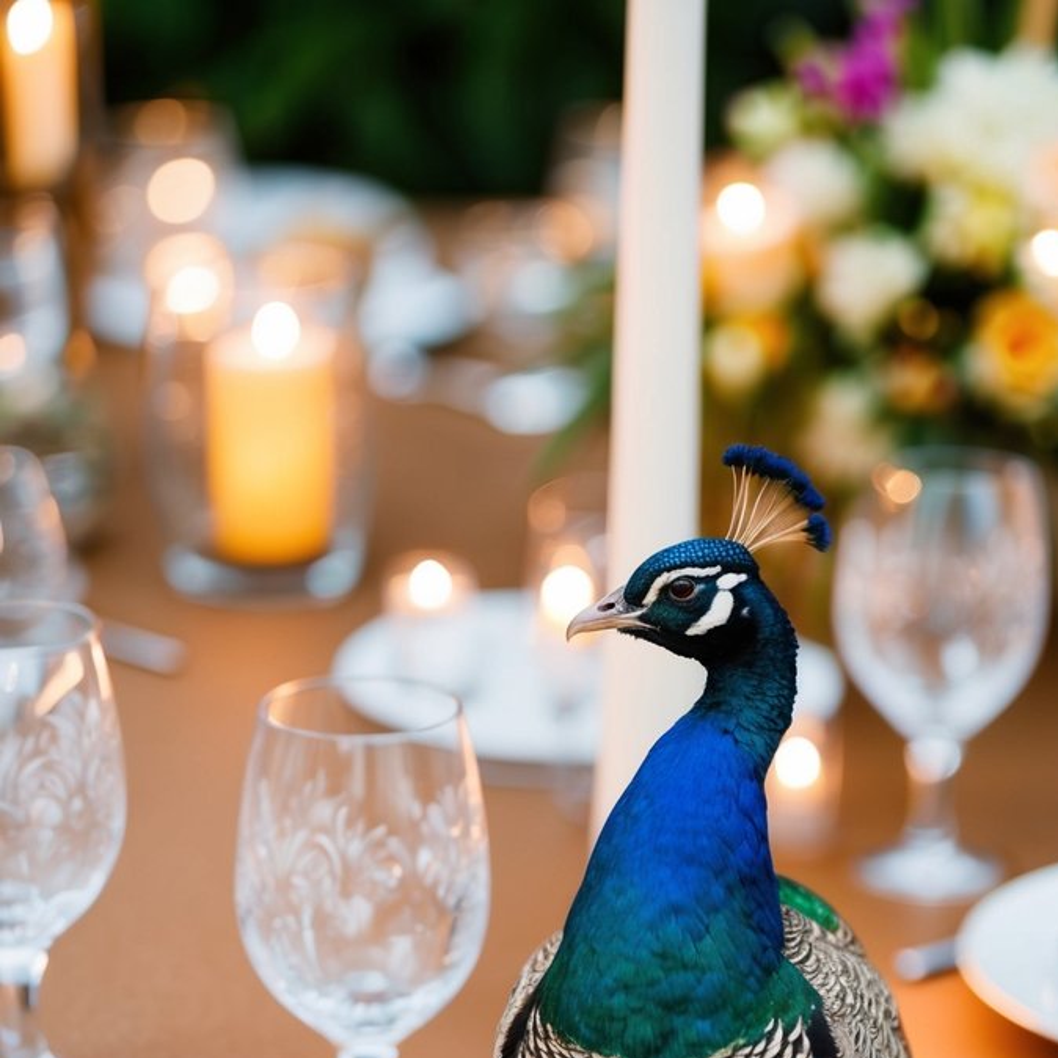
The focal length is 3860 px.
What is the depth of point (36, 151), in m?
2.21
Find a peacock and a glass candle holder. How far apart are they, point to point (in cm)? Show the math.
Peacock: at (707, 948), depth: about 130.2 cm
Glass candle holder: at (256, 424), depth: about 205.9 cm
Difference across the image: about 36.3 cm
Depth difference = 205.9 - 130.2 = 75.7 cm
Total distance = sqrt(difference across the image^2 + depth difference^2) = sqrt(36.3^2 + 75.7^2) = 84.0 cm
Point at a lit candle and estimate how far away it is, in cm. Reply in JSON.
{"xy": [272, 440], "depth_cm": 204.3}
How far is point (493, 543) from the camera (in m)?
2.18
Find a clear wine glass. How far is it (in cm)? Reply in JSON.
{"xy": [364, 868], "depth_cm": 144.2}
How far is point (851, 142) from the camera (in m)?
1.94
